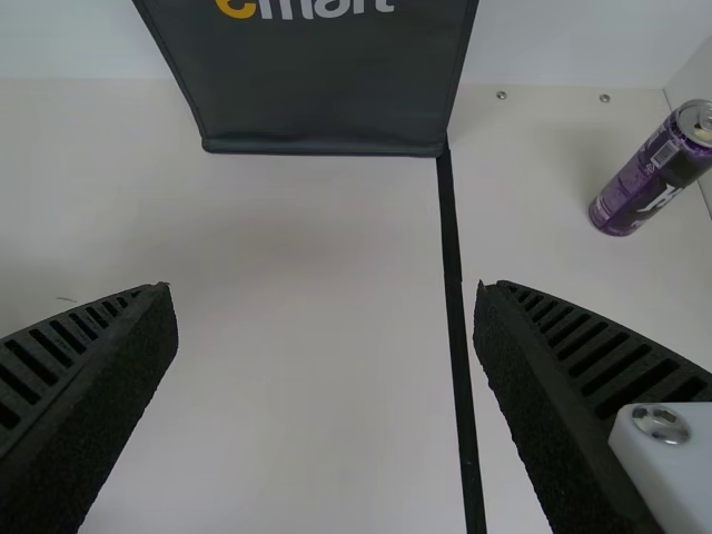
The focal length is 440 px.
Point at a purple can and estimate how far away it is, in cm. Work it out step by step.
Location: (673, 158)
Endpoints: (639, 151), (682, 190)
Size in the image = sqrt((682 - 639)^2 + (190 - 151)^2) = 58 px
Physical size: about 5.3 cm
Distance from the camera = focal length * physical size / size in the image = 440 * 5.3 / 58 = 40.2 cm
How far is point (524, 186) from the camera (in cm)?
52.4
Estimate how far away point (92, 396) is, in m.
0.08
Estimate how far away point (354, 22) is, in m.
0.38
